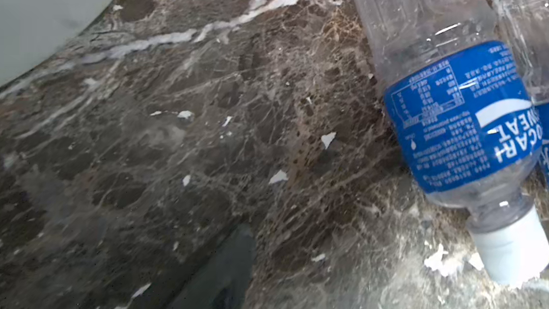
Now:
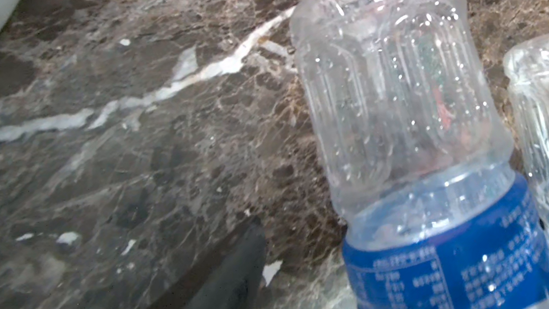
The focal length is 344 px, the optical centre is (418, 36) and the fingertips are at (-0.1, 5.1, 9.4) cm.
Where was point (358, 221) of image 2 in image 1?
[396, 66]
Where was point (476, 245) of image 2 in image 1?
[474, 59]
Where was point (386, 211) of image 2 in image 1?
[414, 52]
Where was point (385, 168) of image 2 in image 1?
[412, 23]
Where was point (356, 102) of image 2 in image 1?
out of view
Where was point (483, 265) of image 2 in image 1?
[479, 70]
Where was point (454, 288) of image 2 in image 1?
[461, 83]
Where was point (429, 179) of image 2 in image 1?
[441, 30]
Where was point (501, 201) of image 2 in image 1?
[489, 41]
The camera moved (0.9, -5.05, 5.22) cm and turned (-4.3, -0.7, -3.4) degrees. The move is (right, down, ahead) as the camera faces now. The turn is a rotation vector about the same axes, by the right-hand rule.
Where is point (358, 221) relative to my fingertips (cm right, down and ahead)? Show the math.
Same point in image 1: (396, 66)
Lens distortion: small
Without the rotation = (396, 66) rotated by (4.3, 0.7, 3.4) degrees = (399, 39)
Disparity in y = 39 - 221 = -182 px
Pixels from centre = 39 - 36 = 3 px
Depth = (focal length * move down - pixels from centre * move ahead) / disparity = (344 * (-5.05) - 3 * 5.22) / (-182) = (-1737.2 - 15.66) / (-182) = -1752.86 / (-182) = 9.6 cm
Right of the camera ≈ -1.7 cm
Down from the camera ≈ 4.9 cm
Offset = (right, down, depth) - fingertips = (-1.7, 4.9, 9.6) - (-0.1, 5.1, 9.4) = (-1.6, -0.2, 0.2) cm
Between the fingers? yes
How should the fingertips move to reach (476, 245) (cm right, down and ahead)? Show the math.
Same point in image 1: (474, 59)
Lens distortion: small
Without the rotation = (474, 59) rotated by (4.3, 0.7, 3.4) degrees = (477, 37)
Disparity in y = 37 - 245 = -208 px
Pixels from centre = 37 - 36 = 1 px
Depth = (focal length * move down - pixels from centre * move ahead) / disparity = (344 * (-5.05) - 1 * 5.22) / (-208) = (-1737.2 - 5.22) / (-208) = -1742.42 / (-208) = 8.4 cm
Right of the camera ≈ 1.4 cm
Down from the camera ≈ 4.8 cm
Offset = (right, down, depth) - fingertips = (1.4, 4.8, 8.4) - (-0.1, 5.1, 9.4) = (1.5, -0.3, -1.0) cm
Between the fingers? yes
